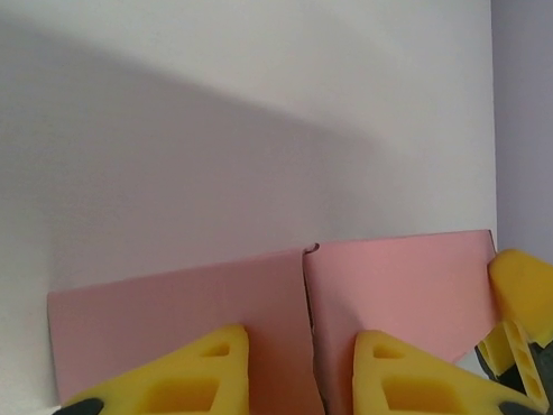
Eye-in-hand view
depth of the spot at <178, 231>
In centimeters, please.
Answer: ~17.5 cm
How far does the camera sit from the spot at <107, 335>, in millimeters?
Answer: ~119 mm
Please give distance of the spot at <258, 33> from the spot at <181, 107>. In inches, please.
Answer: ~2.5 in
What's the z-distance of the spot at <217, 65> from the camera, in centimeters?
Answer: ~19.1 cm
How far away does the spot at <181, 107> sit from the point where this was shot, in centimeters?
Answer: ~17.5 cm
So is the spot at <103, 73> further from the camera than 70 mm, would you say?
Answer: yes
